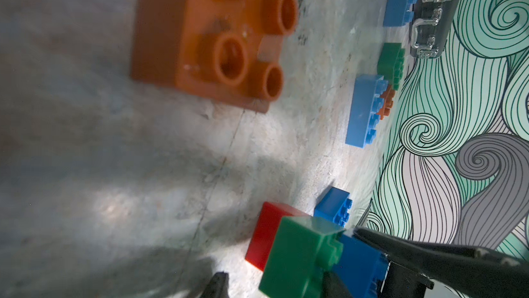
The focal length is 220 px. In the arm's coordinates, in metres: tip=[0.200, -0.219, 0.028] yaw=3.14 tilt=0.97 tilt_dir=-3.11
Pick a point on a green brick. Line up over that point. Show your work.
Green brick: pixel (390, 66)
Going straight down, the gripper lands at: (273, 279)
Gap right in the picture ≈ 0.264 m
Gap up in the picture ≈ 0.067 m
Picture right, in the arm's axes = (cos(yaw), sin(yaw)) = (cos(3.14), sin(3.14)) = (-1.000, 0.002)
Picture up, in the arm's axes = (-sin(yaw), cos(yaw)) = (-0.002, -1.000)
Move = gap right · picture right + gap up · picture up = 0.264 · (-1.000, 0.002) + 0.067 · (-0.002, -1.000) = (-0.264, -0.066) m
Target = tip + move = (0.200, -0.219) + (-0.264, -0.066) = (-0.064, -0.285) m
Length of the move = √((-0.264)² + (-0.066)²) = 0.272 m
Lined up before the move (within 0.02 m)? 0.272 ≥ 0.02, so no
